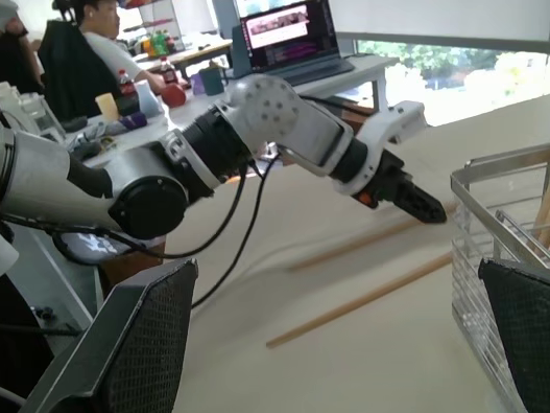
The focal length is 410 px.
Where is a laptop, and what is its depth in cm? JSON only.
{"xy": [290, 39], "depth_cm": 117.7}
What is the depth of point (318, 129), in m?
0.403
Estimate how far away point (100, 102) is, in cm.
115.6
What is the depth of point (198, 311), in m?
0.444
